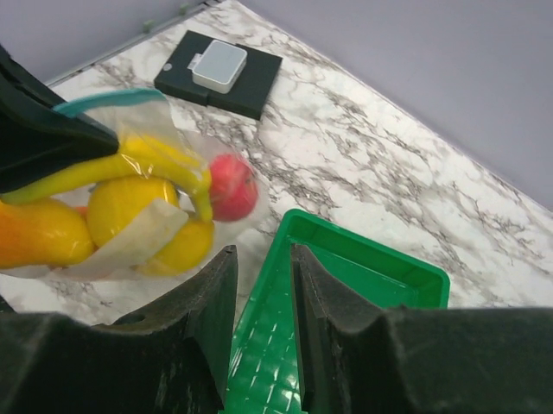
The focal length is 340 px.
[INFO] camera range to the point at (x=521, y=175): 640 mm
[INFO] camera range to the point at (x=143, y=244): 273 mm
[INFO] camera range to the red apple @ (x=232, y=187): 297 mm
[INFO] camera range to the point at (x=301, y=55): 734 mm
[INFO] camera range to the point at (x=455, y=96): 625 mm
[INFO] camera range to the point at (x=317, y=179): 584 mm
